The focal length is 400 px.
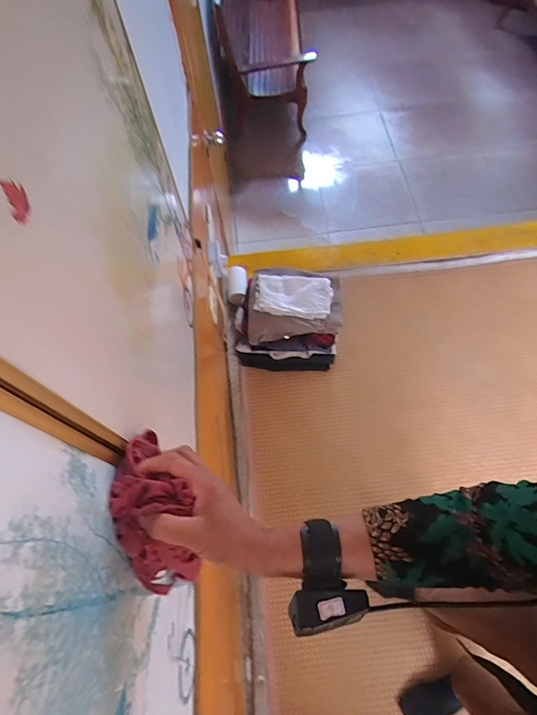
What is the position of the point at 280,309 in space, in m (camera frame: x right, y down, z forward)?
(0.039, -0.159, 1.329)

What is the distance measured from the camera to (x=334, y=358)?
1480mm

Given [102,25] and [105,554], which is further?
[102,25]

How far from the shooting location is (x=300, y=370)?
1483 millimetres

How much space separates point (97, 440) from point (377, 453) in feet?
3.82

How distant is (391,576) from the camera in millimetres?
383

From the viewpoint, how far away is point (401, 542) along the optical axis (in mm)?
377

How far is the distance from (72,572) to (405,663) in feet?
3.75

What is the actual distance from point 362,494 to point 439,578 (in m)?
0.97

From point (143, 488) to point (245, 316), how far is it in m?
1.07

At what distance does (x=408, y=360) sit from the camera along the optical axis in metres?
1.46

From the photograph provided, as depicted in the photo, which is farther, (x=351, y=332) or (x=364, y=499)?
(x=351, y=332)

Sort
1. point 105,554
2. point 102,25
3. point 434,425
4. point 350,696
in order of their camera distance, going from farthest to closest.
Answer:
point 434,425 > point 350,696 > point 102,25 > point 105,554

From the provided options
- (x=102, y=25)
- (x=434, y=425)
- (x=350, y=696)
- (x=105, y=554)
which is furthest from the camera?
(x=434, y=425)

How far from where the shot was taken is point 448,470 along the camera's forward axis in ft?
4.27

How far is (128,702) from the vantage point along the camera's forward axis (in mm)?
376

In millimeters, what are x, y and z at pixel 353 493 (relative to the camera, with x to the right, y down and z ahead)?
(277, 445, 1311)

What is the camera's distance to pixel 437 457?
4.349 ft

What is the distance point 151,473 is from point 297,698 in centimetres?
107.5

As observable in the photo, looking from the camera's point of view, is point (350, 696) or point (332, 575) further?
point (350, 696)

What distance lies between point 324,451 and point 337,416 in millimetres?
132

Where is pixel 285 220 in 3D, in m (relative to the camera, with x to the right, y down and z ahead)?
(0.110, -0.894, 2.626)

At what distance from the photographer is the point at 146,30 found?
1233mm
